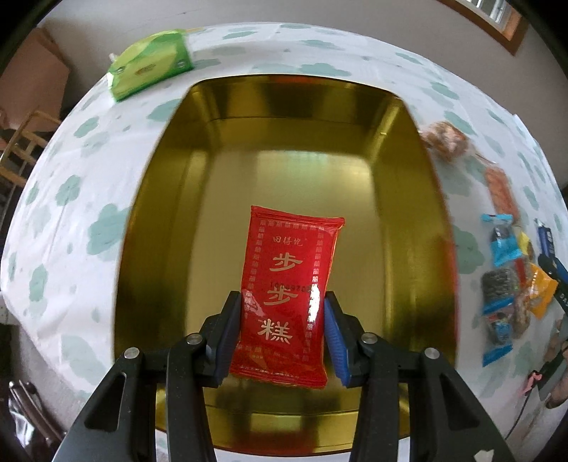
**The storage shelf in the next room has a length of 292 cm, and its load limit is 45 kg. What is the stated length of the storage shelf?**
292 cm

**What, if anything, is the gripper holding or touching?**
The gripper's black fingers are at the sides of a red packet with Chinese characters on it.

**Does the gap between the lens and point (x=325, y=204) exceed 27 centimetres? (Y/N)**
N

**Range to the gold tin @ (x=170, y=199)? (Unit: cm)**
About 13.7 centimetres

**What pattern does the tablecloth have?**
The tablecloth is pale with scattered green leaf-like shapes.

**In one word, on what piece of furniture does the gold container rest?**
Table

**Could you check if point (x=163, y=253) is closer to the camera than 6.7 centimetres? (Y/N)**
N

